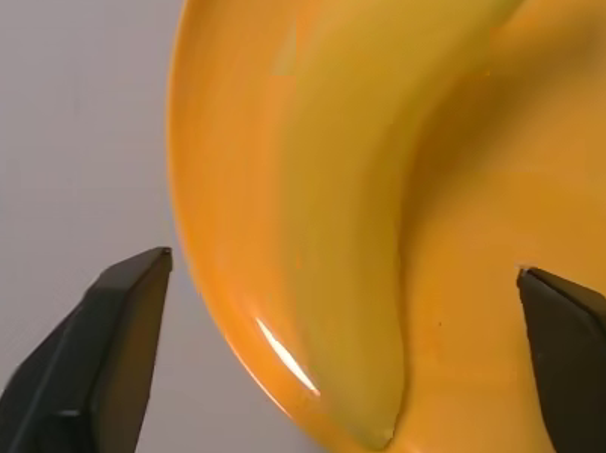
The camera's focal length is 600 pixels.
Roughly how far is the point at <352, 236> from the point at <130, 372> in the actual scene?

8.2 cm.

what depth is the point at <130, 372> at

9.5 cm.

Let me check the distance from the point at <50, 408> to the point at <372, 299>.

10.9 cm.

i need the depth for the point at <582, 43>

14.3 cm.

Is the point at <124, 274> more distant from the camera than 8 cm?

Yes.

